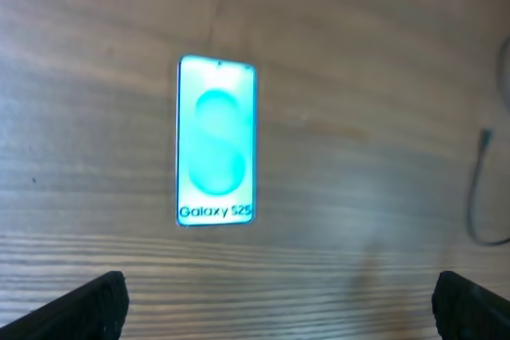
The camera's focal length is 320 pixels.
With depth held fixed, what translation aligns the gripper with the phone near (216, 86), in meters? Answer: 0.059 m to the left, 0.021 m up
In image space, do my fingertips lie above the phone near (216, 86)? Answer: no
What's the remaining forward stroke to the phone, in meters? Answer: 0.215 m
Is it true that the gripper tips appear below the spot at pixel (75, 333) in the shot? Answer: no
